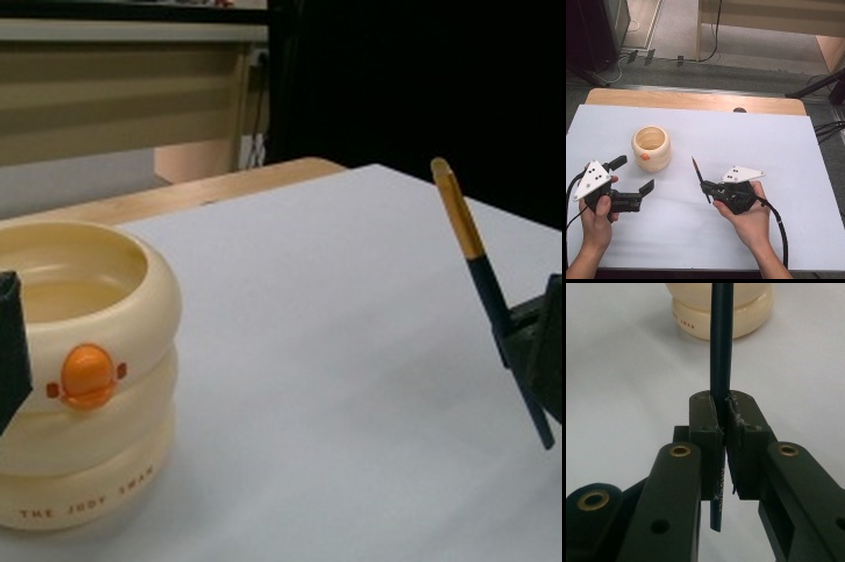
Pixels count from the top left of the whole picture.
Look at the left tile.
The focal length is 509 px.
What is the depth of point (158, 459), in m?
0.217
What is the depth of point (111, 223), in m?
0.491
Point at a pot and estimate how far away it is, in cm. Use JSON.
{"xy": [83, 340], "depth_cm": 16.2}
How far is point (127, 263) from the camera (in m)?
0.225
